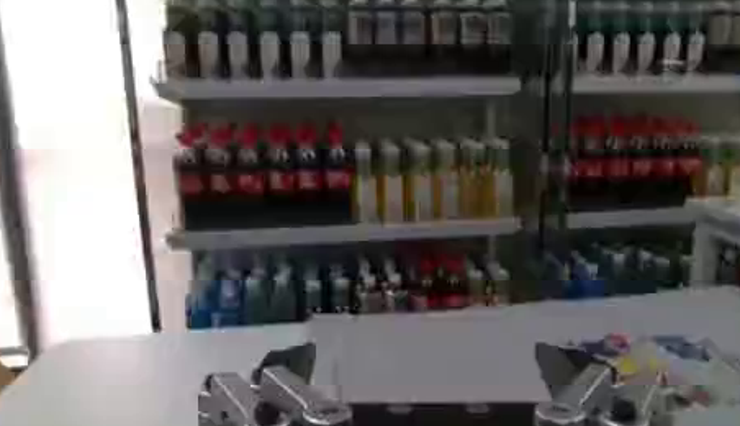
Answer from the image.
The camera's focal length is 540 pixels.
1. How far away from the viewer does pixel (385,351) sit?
0.55 meters
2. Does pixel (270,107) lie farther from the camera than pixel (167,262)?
no
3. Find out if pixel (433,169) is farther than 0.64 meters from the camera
yes
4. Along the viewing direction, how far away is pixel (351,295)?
1.44 meters
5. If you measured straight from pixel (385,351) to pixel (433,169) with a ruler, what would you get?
0.91 meters
